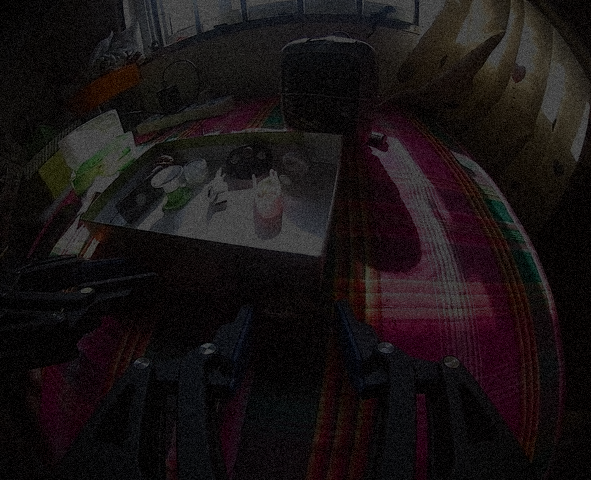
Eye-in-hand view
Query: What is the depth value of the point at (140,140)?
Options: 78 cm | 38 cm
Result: 38 cm
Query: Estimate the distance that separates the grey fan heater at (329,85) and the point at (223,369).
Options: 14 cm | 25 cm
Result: 25 cm
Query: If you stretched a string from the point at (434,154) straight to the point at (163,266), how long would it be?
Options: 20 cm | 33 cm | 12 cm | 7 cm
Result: 33 cm
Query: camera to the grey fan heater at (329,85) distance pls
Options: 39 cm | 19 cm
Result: 19 cm
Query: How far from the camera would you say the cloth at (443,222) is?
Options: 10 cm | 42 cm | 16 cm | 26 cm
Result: 16 cm
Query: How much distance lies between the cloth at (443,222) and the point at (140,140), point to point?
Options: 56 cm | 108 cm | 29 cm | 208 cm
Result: 56 cm
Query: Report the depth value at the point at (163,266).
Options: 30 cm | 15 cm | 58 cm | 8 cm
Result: 15 cm
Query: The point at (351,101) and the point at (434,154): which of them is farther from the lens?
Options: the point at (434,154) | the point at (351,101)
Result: the point at (434,154)
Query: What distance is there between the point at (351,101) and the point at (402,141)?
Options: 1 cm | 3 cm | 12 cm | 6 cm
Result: 12 cm
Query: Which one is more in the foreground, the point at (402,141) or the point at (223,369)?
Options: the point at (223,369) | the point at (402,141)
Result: the point at (223,369)
